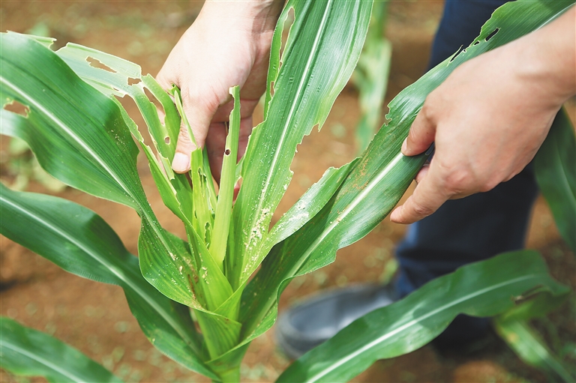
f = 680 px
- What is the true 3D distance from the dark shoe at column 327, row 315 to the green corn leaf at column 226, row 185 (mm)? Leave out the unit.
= 432
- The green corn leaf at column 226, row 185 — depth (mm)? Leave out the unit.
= 574
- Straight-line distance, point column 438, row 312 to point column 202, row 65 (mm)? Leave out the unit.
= 328
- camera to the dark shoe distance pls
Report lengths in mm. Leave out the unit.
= 953
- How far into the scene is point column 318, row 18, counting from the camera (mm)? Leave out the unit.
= 634
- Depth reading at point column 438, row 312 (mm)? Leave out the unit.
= 670
